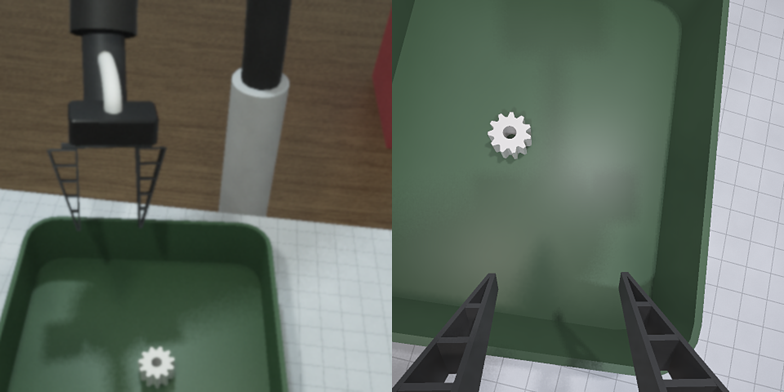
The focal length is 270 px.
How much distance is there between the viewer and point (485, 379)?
204mm

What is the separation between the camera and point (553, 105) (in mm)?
240

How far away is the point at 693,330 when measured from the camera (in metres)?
0.170

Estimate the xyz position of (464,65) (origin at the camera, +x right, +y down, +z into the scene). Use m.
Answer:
(-0.111, -0.115, 0.230)

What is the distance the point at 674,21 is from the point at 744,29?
0.074 m

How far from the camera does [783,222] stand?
0.265 m

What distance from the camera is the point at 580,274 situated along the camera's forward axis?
8.83 inches

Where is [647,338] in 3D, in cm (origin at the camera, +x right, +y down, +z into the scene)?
(1.9, 4.7, 9.2)

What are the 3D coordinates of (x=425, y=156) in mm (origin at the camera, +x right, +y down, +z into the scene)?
(-138, -33, 214)

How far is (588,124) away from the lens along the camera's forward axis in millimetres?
243

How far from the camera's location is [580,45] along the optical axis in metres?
0.252

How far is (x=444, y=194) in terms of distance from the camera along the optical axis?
8.39 inches

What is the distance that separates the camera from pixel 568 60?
0.248 m
